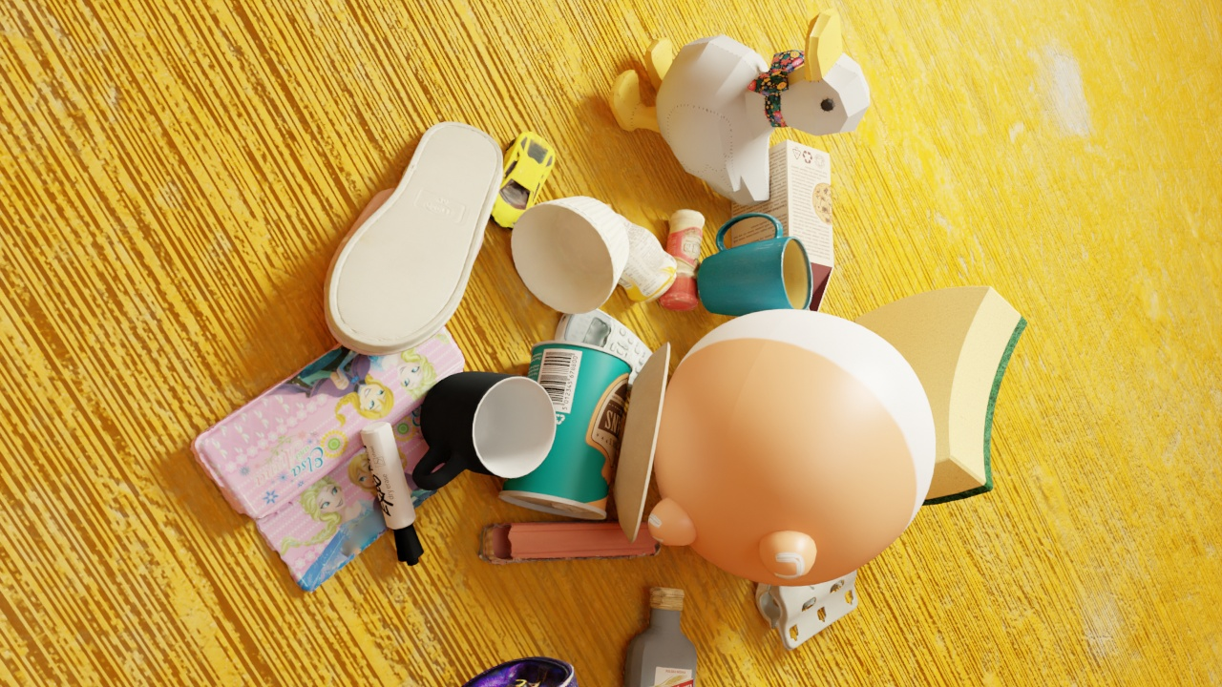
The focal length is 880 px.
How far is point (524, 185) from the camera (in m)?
0.858
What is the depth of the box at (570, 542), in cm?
83.5
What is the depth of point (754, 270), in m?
0.893
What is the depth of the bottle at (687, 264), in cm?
96.4
